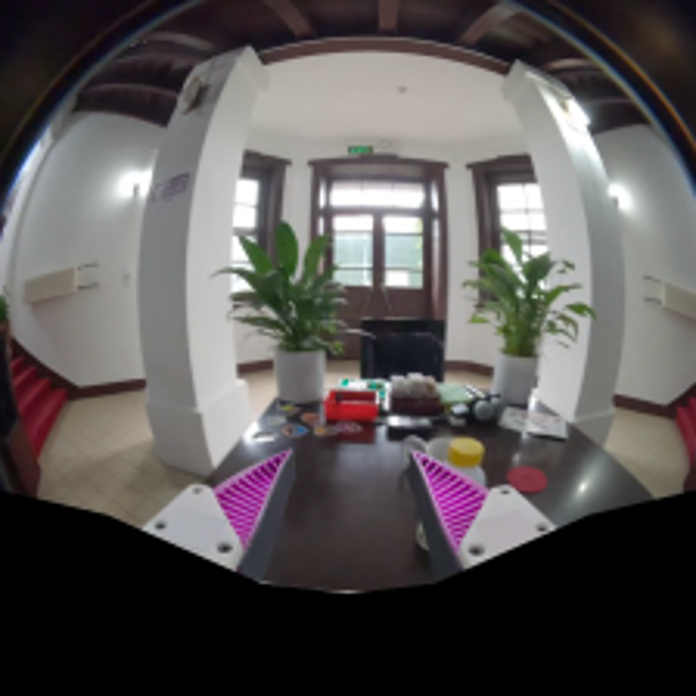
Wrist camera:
- Find a door. Give the pixel, then the depth in inches.
- (383,243), 143 in
- what depth is the dark table at (343,483) at
Roughly is fine.
- Looks like 18 in.
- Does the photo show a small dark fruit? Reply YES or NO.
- NO.
